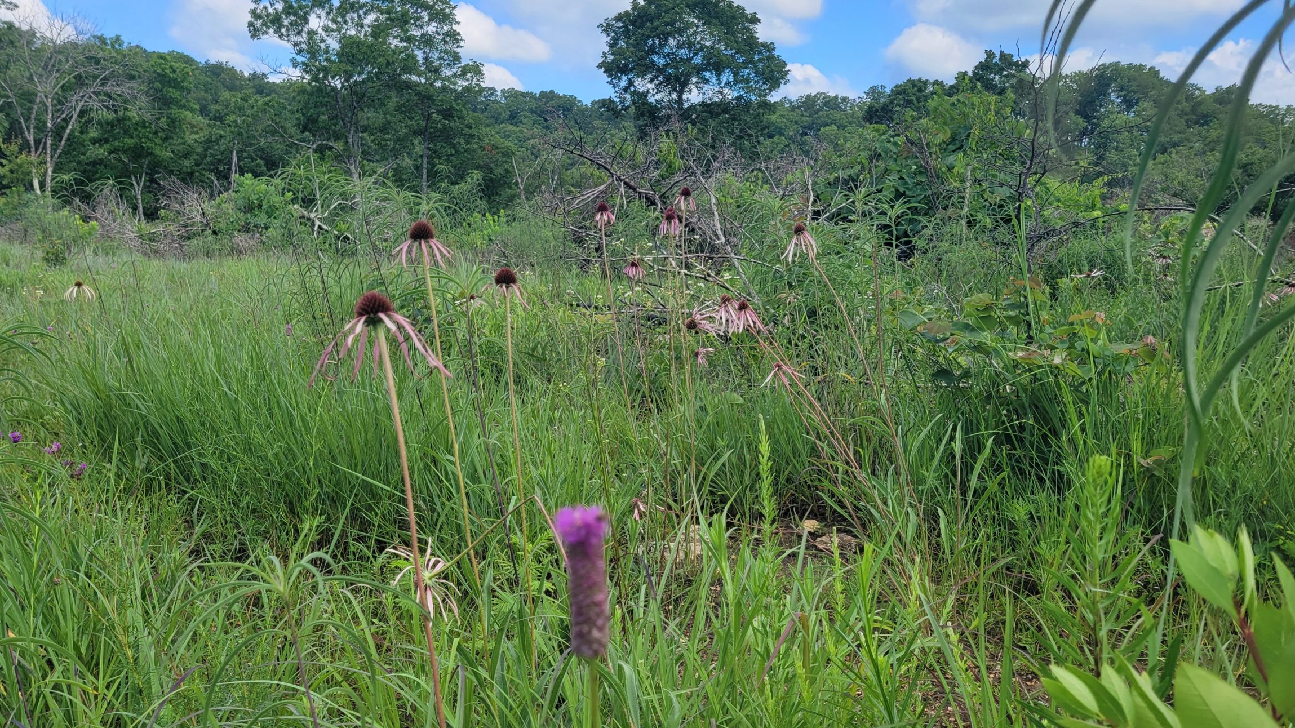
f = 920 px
The estimated depth of the coneflower stem at (519, 487) from the camera is 1.4m.
